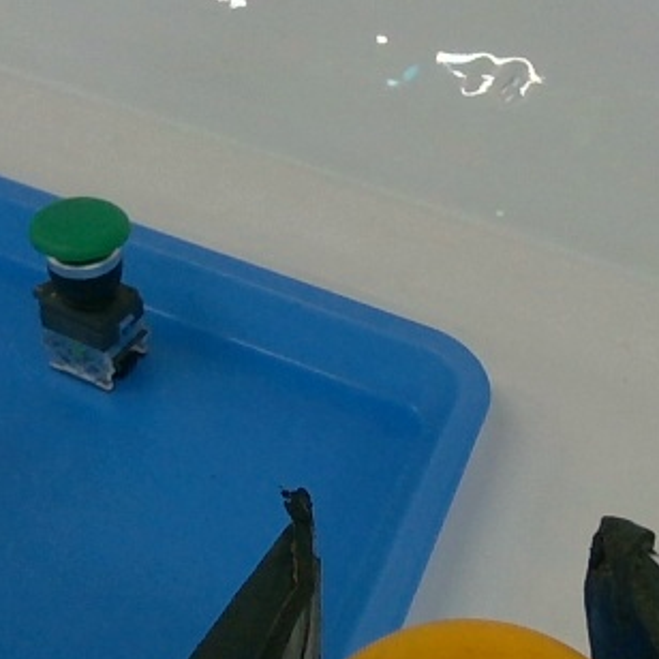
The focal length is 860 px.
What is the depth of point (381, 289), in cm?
44.9
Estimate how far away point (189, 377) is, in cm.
37.9
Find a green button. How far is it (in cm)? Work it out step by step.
Pixel: (82, 230)
Edges: (31, 231), (129, 231)
Span in pixels = 129 − 31 = 98 px
Actual span ≈ 3.6 cm
Distance from the camera = focal length × actual span / span in pixels = 860 × 3.6 / 98 = 31.6 cm
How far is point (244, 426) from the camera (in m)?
0.363
